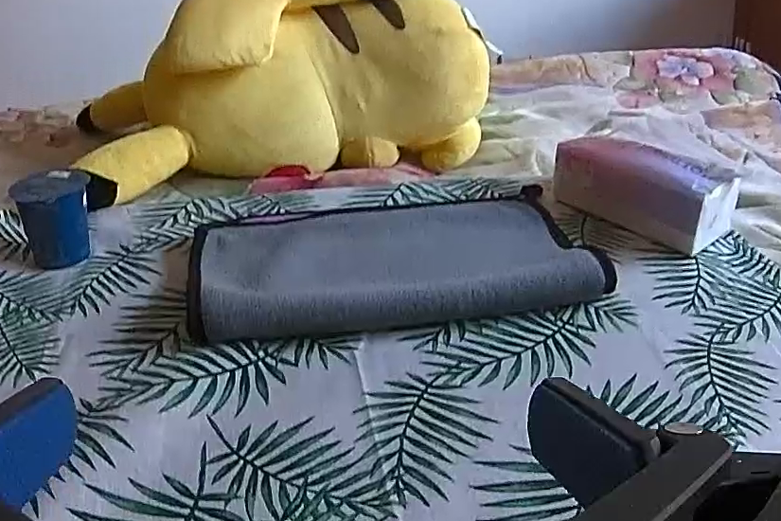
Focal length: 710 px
If a person looks straight into the lens, is the yellow plush toy on their right side relative to the tissue pack?
[A] yes
[B] no
A
Of the yellow plush toy and the tissue pack, how many sit further right in the photo than the tissue pack: one or none?
[A] one
[B] none
B
If a gripper can open just wide enough to grasp the tissue pack, can it open wide enough to grasp the yellow plush toy?
[A] no
[B] yes
A
If the robot must push one through a tight opening, which is the riskier choice, the tissue pack or the yellow plush toy?
[A] the tissue pack
[B] the yellow plush toy
B
If the image were mistakenly rotated 180 degrees, which side of centre would the blue cup land on, right or left?
[A] right
[B] left
A
If a horizontal line swept up the image from its bottom edge, which would it touch first, the yellow plush toy or the blue cup?
[A] the yellow plush toy
[B] the blue cup
B
